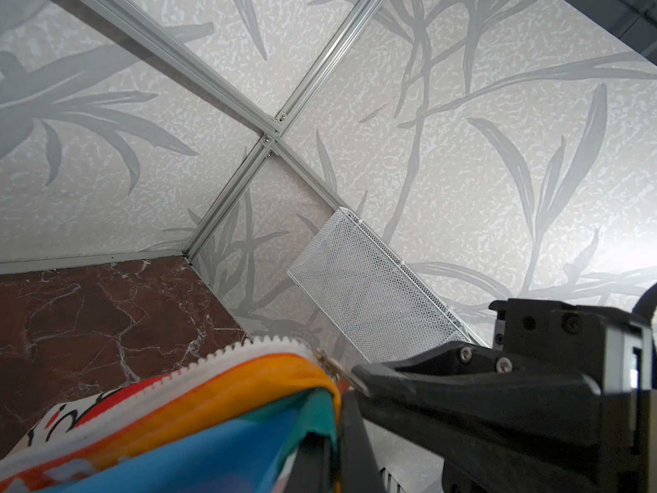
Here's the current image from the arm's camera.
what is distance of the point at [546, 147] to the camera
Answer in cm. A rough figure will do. 58
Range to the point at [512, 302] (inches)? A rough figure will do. 6
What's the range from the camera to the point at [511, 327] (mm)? 143
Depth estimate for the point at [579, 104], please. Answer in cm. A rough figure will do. 56
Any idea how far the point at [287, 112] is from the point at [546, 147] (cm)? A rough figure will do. 57
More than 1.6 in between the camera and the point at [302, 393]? Yes
